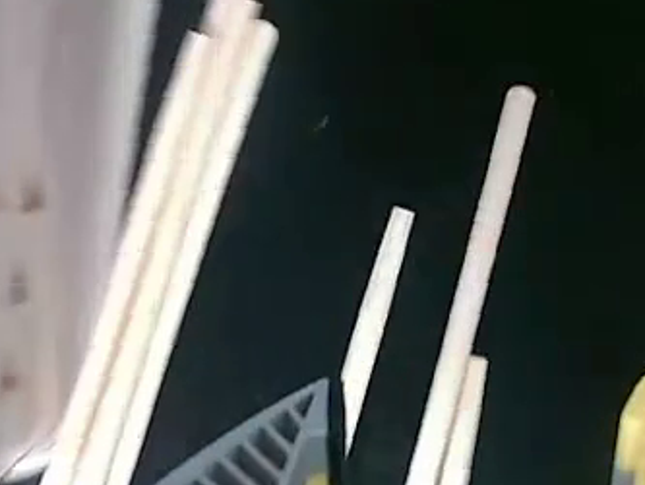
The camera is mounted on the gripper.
- In the actual world, pixel (x=384, y=443) is how far from pixel (x=552, y=255) in inches?
= 2.0
- Work out how far pixel (x=384, y=443) is from the camera's viewpoint. (in inches)
= 6.9
- Please report the distance between the lens and pixel (x=277, y=247). (in inches)
= 7.0
- how far apart pixel (x=595, y=402) and pixel (x=349, y=367)
(in inches)
= 2.0
- I want to know how far pixel (x=349, y=367) is from the camera. (in inches)
= 7.0
- What distance separates pixel (x=440, y=113) from the camera in inches?
= 6.8
- Would pixel (x=595, y=402) be more than 10 inches from the camera in this shot? Write 1 for yes and 0 for no.
= 0
